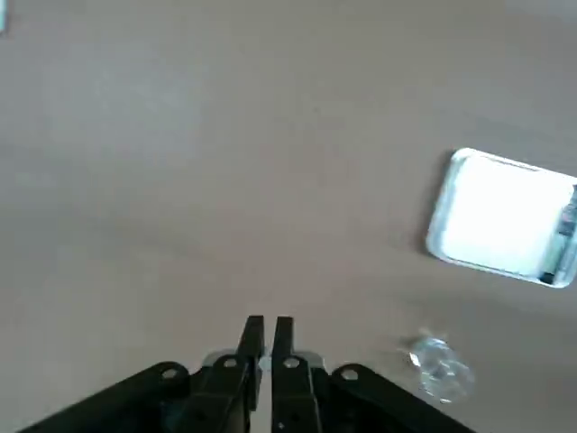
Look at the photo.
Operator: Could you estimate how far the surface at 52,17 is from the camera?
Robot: ~464 mm
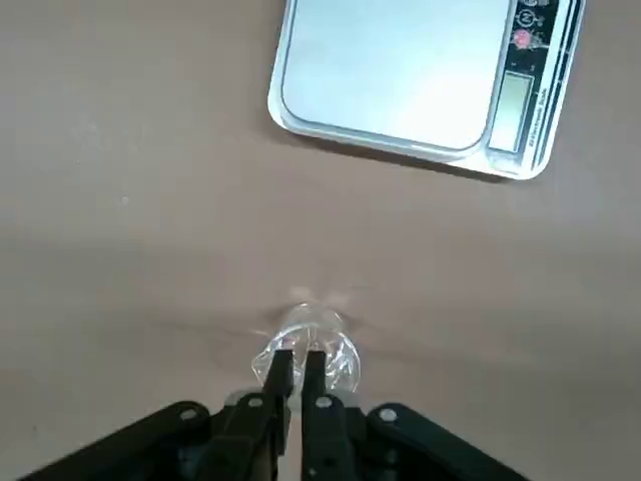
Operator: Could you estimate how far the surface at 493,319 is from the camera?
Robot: ~303 mm
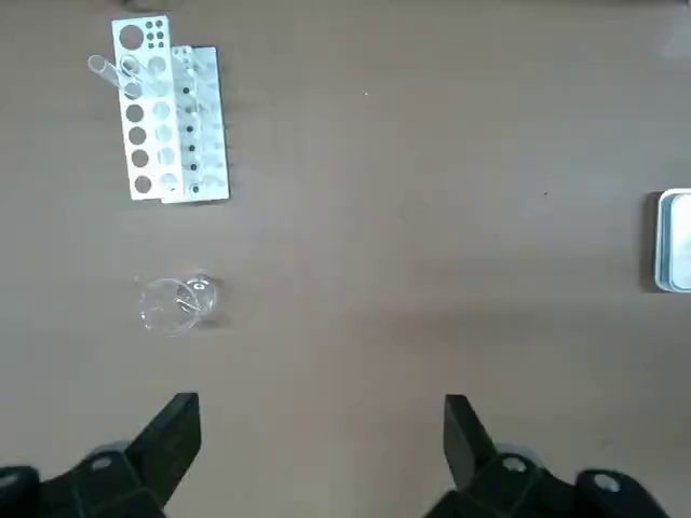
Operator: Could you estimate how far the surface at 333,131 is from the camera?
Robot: ~617 mm
